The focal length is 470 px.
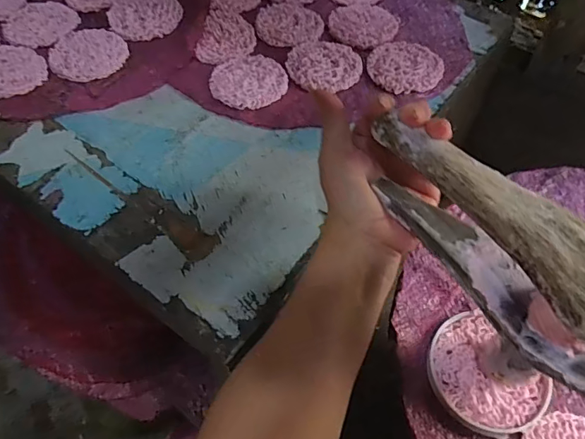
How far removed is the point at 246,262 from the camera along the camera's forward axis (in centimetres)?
36.1

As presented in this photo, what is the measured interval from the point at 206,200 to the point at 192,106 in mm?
120

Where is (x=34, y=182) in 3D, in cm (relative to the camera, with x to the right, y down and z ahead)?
(-21.8, -3.1, 39.5)

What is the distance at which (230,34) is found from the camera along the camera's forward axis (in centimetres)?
52.2

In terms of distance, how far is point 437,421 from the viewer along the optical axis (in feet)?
1.061

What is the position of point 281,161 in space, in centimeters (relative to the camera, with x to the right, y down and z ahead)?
(-1.0, -5.3, 42.4)

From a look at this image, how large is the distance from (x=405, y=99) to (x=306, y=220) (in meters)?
0.188

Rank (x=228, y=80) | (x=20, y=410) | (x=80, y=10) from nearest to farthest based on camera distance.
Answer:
(x=228, y=80) < (x=80, y=10) < (x=20, y=410)

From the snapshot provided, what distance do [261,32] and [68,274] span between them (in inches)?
14.45

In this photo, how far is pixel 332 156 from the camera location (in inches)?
12.54

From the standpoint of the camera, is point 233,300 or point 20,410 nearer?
point 233,300

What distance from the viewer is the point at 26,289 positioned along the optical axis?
0.563m

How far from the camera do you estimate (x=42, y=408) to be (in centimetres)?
122.7

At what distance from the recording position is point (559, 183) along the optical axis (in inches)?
17.51

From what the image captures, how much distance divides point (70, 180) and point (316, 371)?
26.9 centimetres

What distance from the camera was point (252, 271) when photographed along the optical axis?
0.357 meters

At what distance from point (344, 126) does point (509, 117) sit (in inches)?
16.68

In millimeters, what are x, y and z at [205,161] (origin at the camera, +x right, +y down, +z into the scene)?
(-79, -53, 423)

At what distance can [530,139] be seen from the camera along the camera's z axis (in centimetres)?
64.3

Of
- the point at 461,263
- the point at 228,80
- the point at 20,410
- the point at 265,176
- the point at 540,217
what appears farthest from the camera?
the point at 20,410

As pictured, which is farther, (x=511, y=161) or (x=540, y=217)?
(x=511, y=161)

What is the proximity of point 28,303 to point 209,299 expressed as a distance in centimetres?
33.9

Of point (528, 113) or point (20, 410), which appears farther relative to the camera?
point (20, 410)
